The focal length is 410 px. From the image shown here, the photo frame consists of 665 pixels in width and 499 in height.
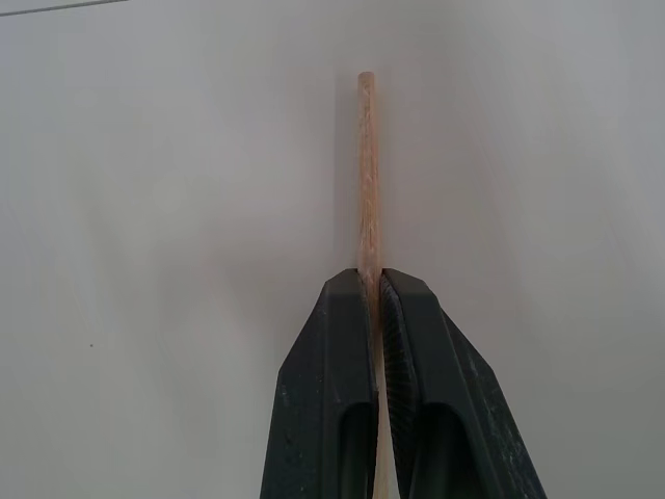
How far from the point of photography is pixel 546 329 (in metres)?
0.10

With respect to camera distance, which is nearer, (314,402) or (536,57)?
(314,402)

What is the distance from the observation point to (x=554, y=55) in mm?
110

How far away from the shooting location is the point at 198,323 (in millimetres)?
105

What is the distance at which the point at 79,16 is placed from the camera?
0.12 metres

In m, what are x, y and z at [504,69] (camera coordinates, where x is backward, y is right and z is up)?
(-0.110, 0.046, 0.049)

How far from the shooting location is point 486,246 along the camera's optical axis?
104 mm

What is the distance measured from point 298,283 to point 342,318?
32 mm

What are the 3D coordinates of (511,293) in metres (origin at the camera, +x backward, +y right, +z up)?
(-0.103, 0.045, -0.011)

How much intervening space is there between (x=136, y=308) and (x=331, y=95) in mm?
76

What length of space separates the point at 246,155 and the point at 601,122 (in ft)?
0.31

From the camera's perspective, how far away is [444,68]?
10.9cm

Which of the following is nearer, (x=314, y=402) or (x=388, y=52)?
(x=314, y=402)

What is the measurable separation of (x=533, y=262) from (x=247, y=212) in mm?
75

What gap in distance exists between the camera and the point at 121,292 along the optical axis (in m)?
0.11

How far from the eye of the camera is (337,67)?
110 mm

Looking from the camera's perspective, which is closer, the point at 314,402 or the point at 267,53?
the point at 314,402

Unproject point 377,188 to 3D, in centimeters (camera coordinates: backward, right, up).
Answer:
(-10.6, 1.1, 1.6)

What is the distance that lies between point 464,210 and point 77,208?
0.10 metres

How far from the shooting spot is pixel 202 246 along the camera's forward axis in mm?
106

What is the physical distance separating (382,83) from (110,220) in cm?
8.2
